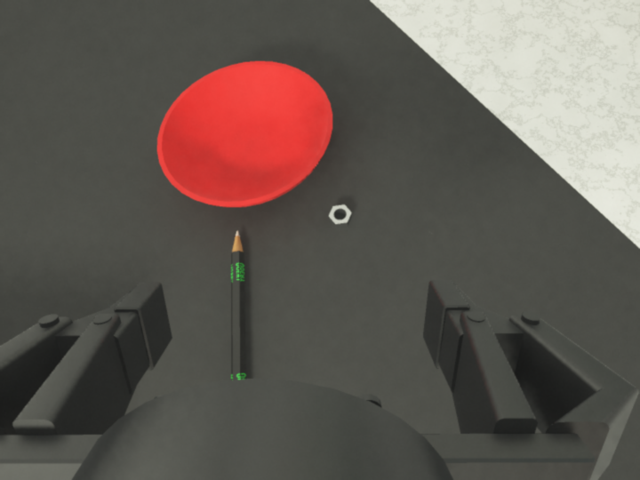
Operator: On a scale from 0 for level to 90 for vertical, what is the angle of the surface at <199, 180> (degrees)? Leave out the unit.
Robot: 43
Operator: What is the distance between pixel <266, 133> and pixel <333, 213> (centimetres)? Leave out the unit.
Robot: 8.6
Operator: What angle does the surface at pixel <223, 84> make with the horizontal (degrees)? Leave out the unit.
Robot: 59
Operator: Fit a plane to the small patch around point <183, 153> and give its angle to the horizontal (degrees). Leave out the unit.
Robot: 49
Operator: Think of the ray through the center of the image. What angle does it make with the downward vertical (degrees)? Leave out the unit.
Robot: 24
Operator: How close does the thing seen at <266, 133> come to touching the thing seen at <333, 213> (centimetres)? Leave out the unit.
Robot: 2.6
